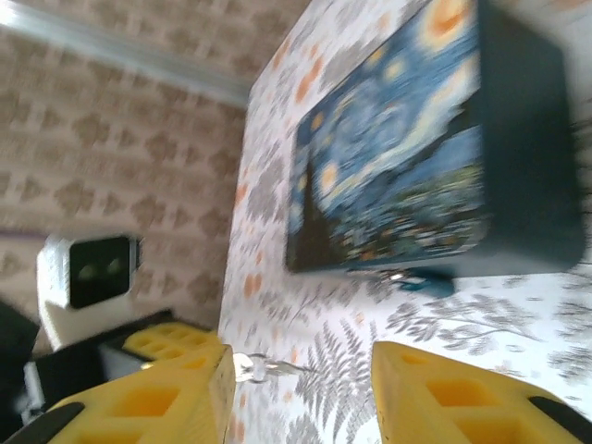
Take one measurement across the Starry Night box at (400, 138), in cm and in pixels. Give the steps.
True size ≈ 18.1 cm
Endpoints: (296, 138), (572, 138)
Size in pixels = 572 − 296 = 276 px
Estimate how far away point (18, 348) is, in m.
0.23
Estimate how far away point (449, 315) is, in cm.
22.2
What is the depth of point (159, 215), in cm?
75.1
